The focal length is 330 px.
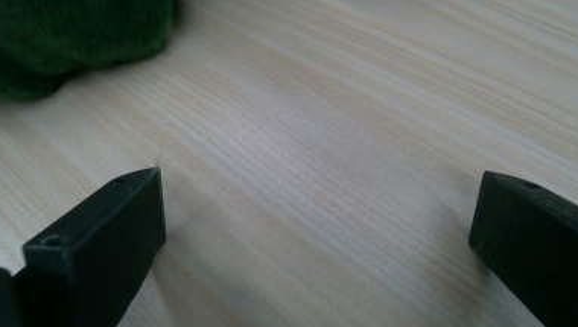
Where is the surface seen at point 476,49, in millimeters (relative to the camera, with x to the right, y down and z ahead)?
(77, -47, 135)

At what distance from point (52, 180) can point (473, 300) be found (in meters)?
0.135

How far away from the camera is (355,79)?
0.417ft

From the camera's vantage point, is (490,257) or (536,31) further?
(536,31)

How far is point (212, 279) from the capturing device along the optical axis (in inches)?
3.74

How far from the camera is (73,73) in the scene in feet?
0.417

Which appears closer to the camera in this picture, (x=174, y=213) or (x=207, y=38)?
(x=174, y=213)

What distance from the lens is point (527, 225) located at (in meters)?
0.068

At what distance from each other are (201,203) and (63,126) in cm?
6.0

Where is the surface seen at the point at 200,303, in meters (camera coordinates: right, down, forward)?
(-0.025, 0.039, 0.092)

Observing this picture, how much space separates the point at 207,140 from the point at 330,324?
69 millimetres

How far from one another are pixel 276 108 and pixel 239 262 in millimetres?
55

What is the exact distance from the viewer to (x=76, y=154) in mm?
112

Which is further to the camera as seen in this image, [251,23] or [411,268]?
[251,23]

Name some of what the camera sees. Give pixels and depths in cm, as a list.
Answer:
- plush toy [61, 28]: 10.3 cm

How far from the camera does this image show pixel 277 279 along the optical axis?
0.095 m

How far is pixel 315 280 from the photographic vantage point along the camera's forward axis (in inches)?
3.74

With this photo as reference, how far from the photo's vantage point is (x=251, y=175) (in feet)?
0.358
